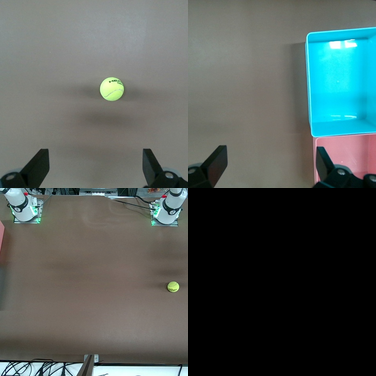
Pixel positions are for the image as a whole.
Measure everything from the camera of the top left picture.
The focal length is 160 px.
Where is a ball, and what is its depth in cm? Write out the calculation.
Position in the image: (112, 88)
Opposite edges: (99, 89), (124, 89)
Apparent span = 124 - 99 = 25 px
True span ≈ 6.5 cm
Depth = focal length × true span / apparent span = 160 × 6.5 / 25 = 41.6 cm
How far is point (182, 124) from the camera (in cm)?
48.5
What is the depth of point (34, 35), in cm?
45.5
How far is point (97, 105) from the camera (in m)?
0.488
